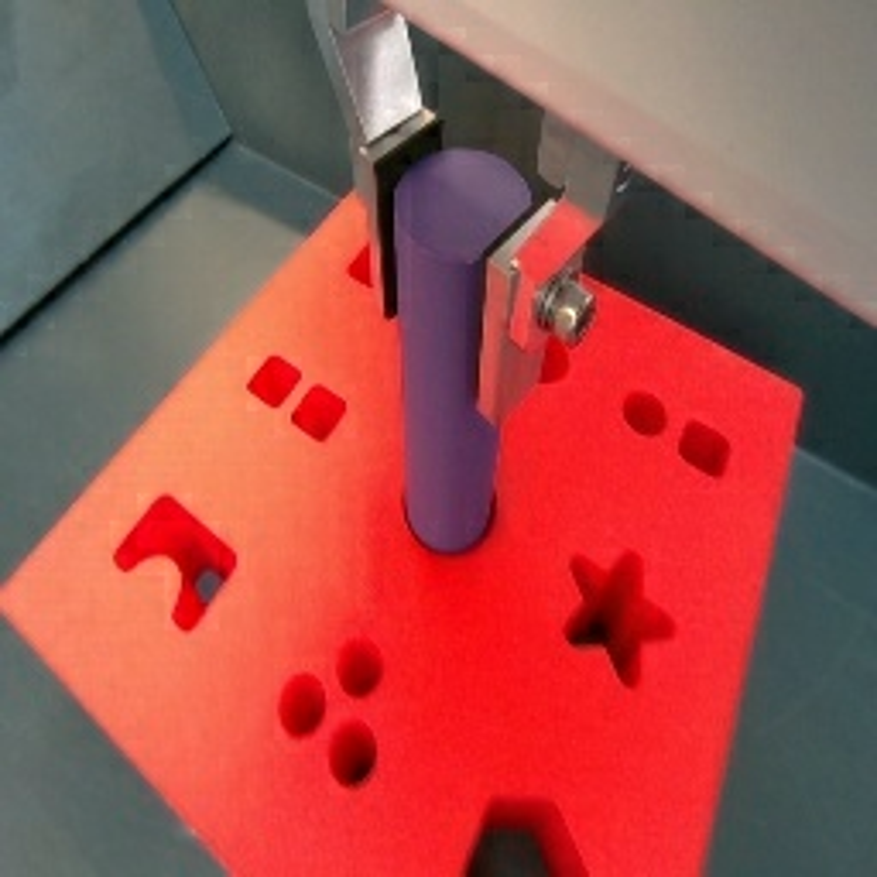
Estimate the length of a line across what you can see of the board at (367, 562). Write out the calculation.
Actual size ≈ 23.6 cm
Edges: (105, 469), (738, 694)
Apparent size = √((738 - 105)² + (694 - 469)²) = 672 px
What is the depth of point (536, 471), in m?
0.21
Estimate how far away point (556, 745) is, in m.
0.17
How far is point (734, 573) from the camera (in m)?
0.19
